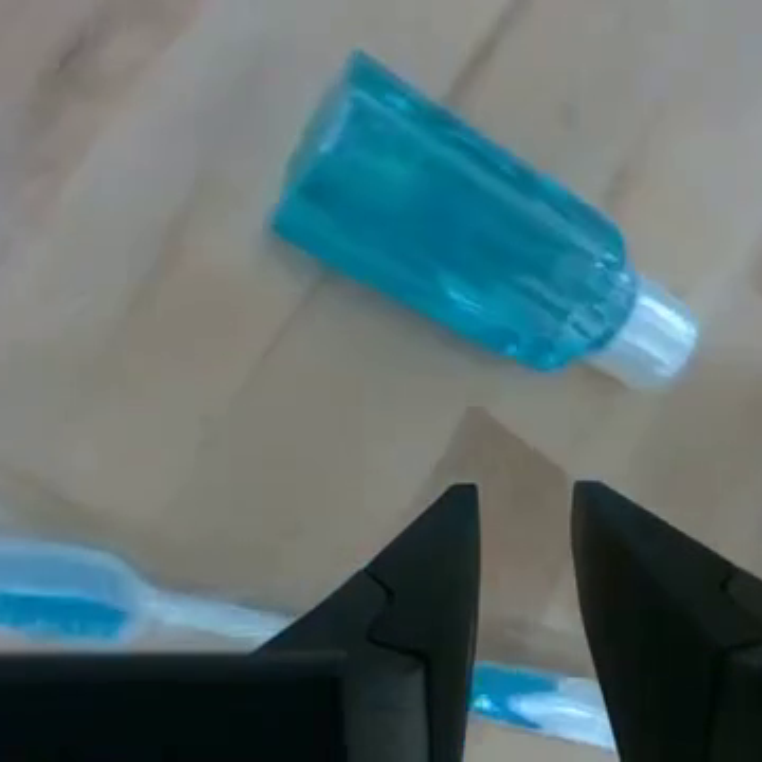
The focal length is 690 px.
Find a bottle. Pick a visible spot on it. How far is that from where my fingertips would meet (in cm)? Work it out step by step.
Where the fingertips would meet: at (533, 507), depth ≈ 11.0 cm
Bottle: at (411, 204), depth ≈ 12.0 cm
Forward = object depth - fingertip depth = 12.0 - 11.0 = 1.0 cm
Right of the fingertips ≈ -2.0 cm
Down from the fingertips ≈ -5.1 cm
Straight-line distance = √(forward² + right² + down²) = √(1.0² + (-2.0)² + (-5.1)²) = 5.6 cm
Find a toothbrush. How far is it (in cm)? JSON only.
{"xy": [39, 591], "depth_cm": 10.4}
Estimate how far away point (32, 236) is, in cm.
11.2
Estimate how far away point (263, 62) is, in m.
0.126
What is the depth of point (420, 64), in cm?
13.9
